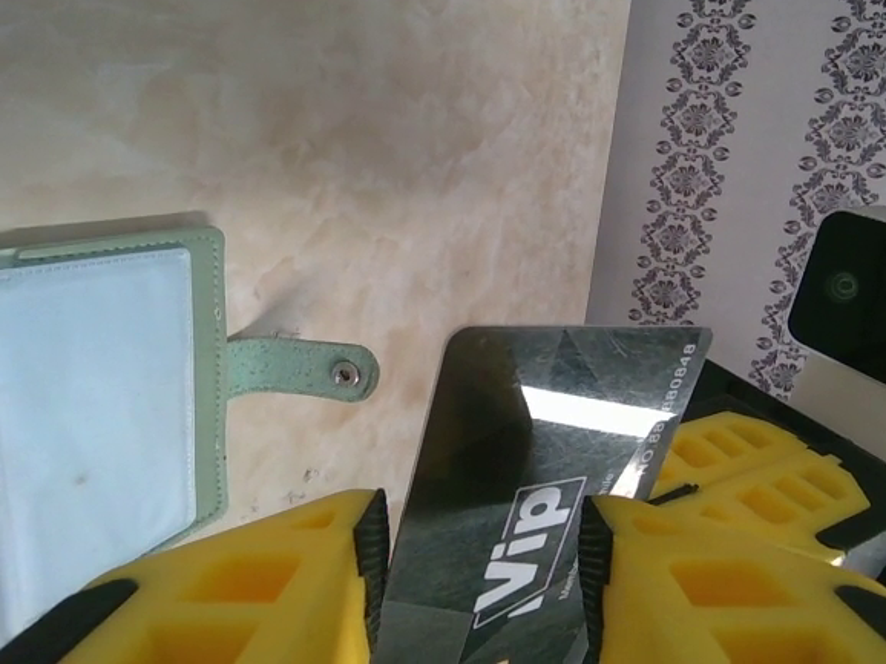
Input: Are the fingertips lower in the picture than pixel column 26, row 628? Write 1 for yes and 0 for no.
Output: 0
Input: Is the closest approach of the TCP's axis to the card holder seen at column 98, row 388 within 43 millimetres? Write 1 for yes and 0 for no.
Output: 0
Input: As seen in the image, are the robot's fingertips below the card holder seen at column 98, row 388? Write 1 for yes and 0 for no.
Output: 1
